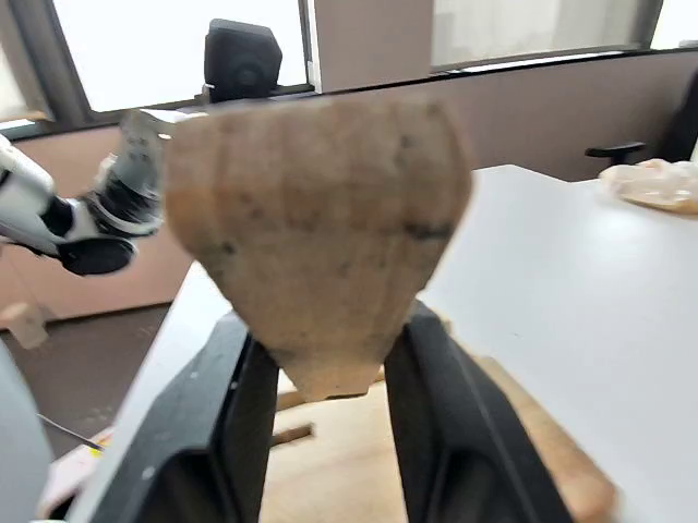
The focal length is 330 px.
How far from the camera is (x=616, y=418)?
25.4 cm

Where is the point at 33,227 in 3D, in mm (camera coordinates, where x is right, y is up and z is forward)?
(-282, 48, 299)

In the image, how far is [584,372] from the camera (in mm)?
294

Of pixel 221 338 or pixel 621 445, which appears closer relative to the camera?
pixel 221 338

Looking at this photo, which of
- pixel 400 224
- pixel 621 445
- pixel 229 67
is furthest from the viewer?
pixel 621 445

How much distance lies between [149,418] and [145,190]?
29.9 centimetres

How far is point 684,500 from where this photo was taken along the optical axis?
20.2 centimetres

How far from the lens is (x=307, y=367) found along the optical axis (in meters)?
0.08

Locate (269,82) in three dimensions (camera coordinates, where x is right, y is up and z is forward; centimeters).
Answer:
(-3.7, 10.0, 16.7)

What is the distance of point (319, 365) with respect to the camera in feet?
0.26

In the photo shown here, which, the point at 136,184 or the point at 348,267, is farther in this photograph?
the point at 136,184

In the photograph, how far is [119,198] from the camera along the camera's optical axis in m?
0.30

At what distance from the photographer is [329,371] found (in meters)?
0.08

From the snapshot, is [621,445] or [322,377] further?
[621,445]

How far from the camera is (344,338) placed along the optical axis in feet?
0.22

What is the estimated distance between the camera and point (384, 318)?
61 millimetres

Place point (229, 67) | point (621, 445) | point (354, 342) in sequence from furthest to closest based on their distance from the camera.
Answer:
point (621, 445), point (229, 67), point (354, 342)

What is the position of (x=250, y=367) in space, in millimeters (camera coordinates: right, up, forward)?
(-18, -17, 65)

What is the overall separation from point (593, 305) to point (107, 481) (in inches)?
19.27

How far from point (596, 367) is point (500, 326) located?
0.09m

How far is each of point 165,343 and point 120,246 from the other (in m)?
0.13

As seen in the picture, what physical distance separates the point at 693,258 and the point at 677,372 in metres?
0.24

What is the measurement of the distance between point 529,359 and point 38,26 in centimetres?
171.8
